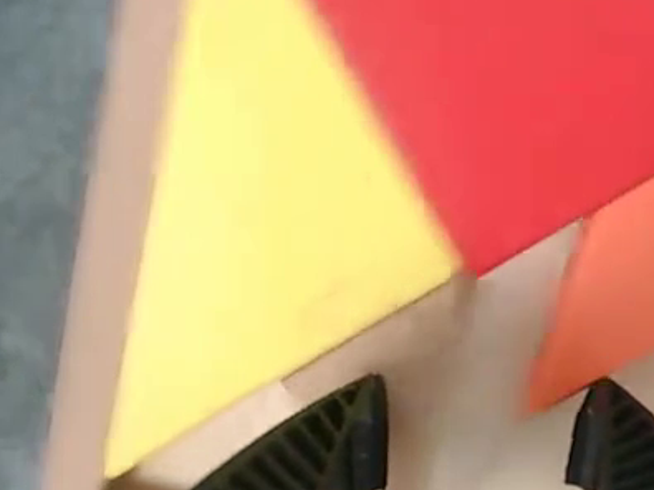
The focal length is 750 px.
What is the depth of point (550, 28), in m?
0.121
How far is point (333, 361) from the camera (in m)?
0.138
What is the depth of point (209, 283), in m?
0.135
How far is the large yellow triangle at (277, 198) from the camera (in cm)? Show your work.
Actual size ≈ 4.9 cm
Edge pixels: (157, 177), (436, 226)
Size in the image = √((436 - 157)² + (226 - 177)²) = 283 px
Depth = focal length × actual size / size in the image = 750 × 4.9 / 283 = 13.0 cm
